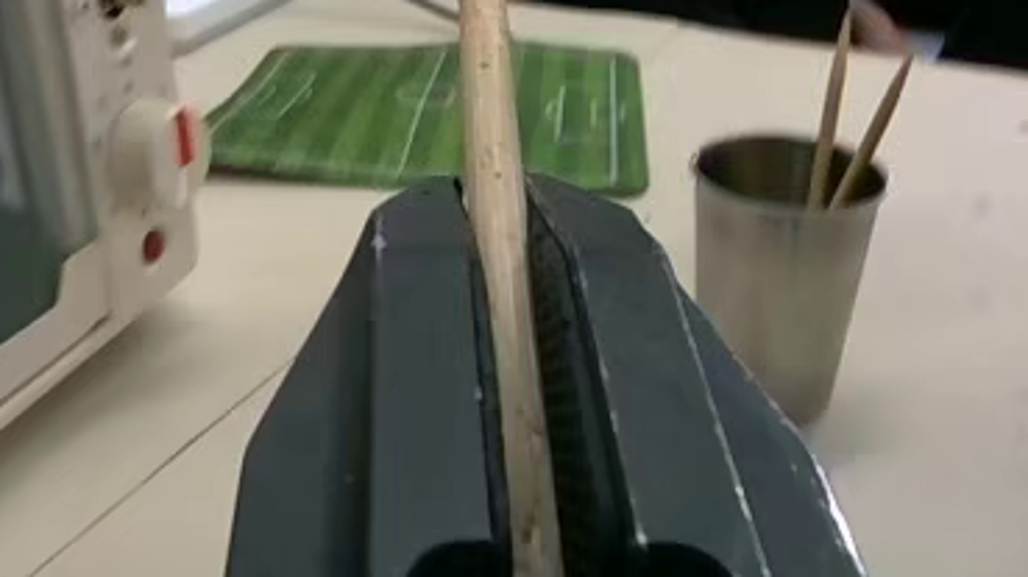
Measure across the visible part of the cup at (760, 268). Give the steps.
Real span ~ 5.3 cm
Opposite edges: (695, 251), (857, 294)
Span in the image = sqrt((857 - 695)**2 + (294 - 251)**2) = 168 px
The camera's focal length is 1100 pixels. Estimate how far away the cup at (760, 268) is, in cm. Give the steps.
Distance = focal length * real span / span in the image = 1100 * 5.3 / 168 = 34.7 cm
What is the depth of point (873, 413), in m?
0.369
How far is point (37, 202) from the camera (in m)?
0.325
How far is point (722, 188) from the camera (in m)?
0.379
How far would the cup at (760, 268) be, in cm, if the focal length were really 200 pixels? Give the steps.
Distance = focal length * real span / span in the image = 200 * 5.3 / 168 = 6.3 cm
